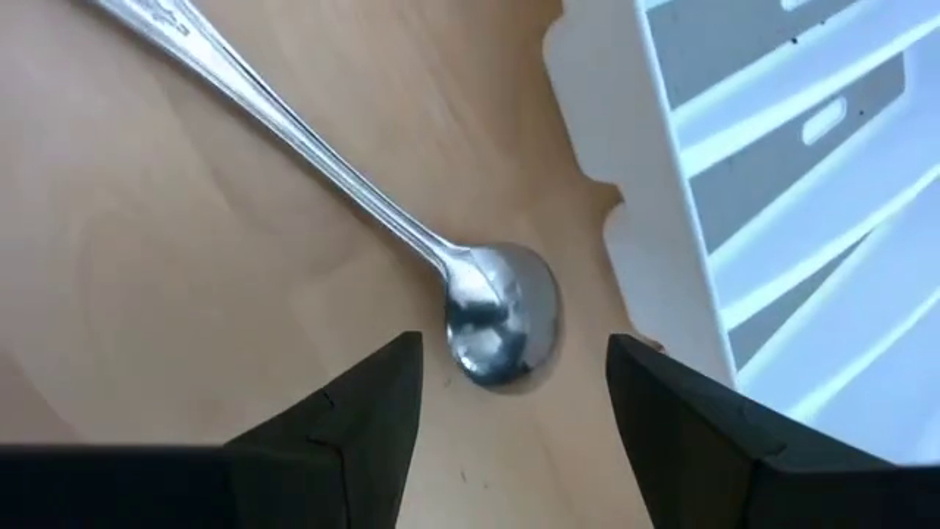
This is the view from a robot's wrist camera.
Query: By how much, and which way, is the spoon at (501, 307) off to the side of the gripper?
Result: 2mm left
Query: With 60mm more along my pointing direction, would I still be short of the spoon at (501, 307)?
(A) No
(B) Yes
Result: (A)
